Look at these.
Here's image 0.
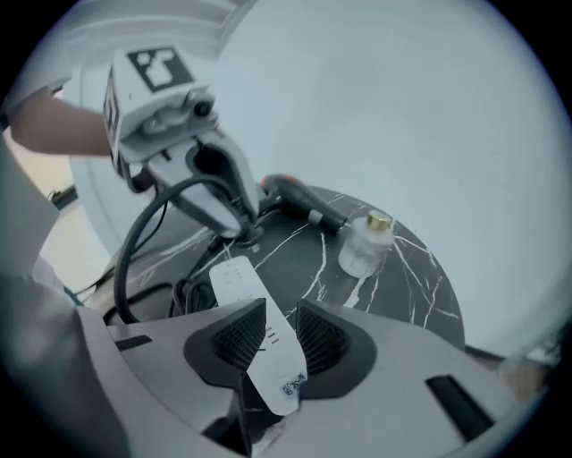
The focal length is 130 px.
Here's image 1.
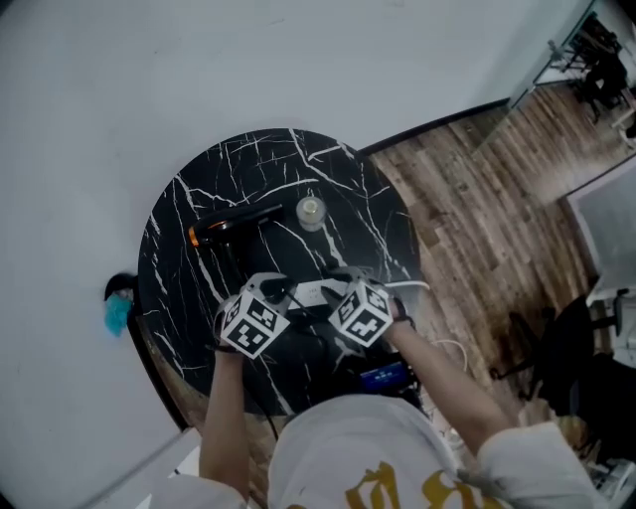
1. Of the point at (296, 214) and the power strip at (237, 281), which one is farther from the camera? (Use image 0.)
the point at (296, 214)
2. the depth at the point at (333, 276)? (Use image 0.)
~197 mm
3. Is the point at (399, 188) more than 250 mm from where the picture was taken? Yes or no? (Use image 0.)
yes
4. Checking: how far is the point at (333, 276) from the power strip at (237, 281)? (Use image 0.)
~141 mm
